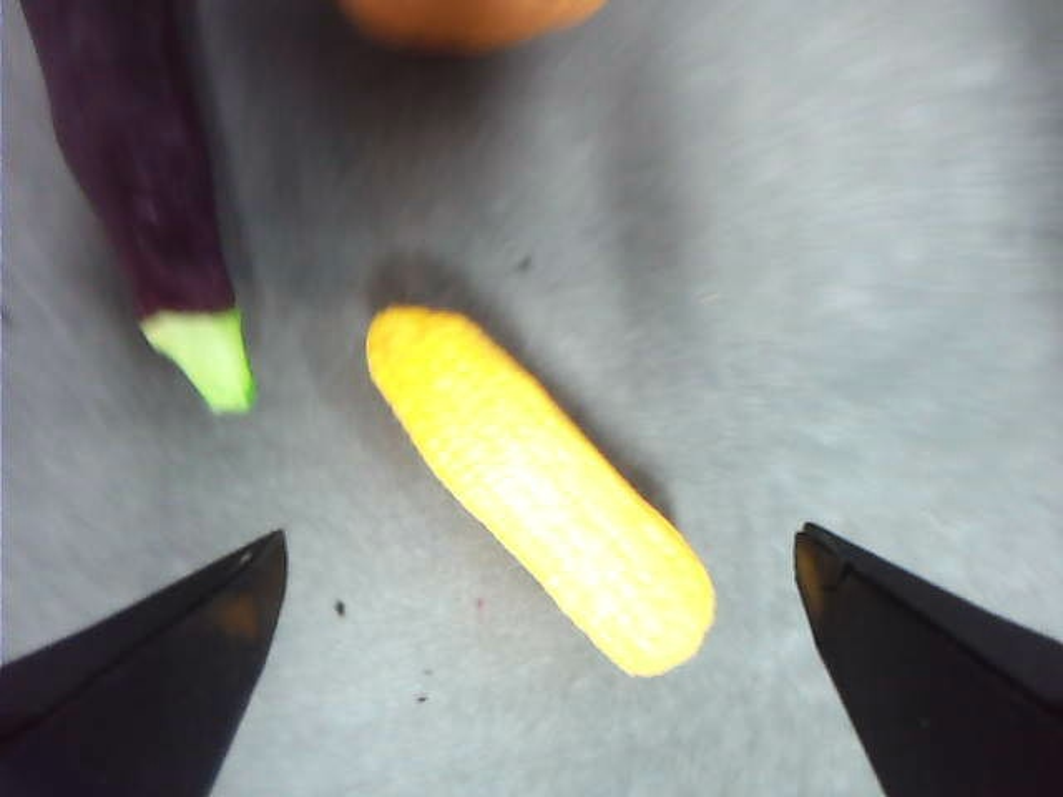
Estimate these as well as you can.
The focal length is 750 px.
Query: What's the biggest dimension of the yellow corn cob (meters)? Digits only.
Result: 0.133
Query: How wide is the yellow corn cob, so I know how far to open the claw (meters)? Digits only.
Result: 0.038
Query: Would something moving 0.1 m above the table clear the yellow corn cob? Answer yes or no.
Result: yes
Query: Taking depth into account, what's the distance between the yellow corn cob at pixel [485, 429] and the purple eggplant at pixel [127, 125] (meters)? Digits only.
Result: 0.118
